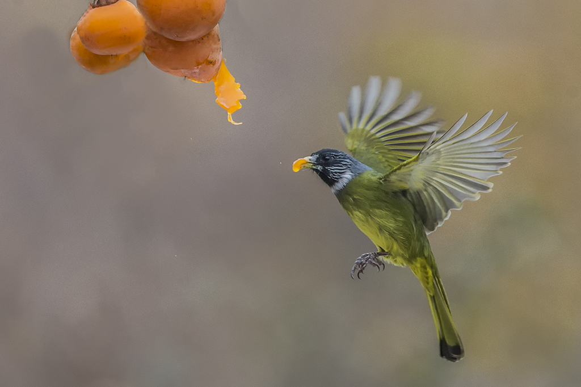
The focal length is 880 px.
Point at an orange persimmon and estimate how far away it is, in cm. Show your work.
Location: (186, 55)
Opposite edges: (143, 50), (221, 59)
Apparent span = sqrt((221 - 143)^2 + (59 - 50)^2) = 79 px
Real span: about 6.0 cm
Depth = focal length * real span / apparent span = 880 * 6.0 / 79 = 66.8 cm
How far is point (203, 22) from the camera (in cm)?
63.9
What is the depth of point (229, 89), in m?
0.704
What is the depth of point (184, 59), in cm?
66.7
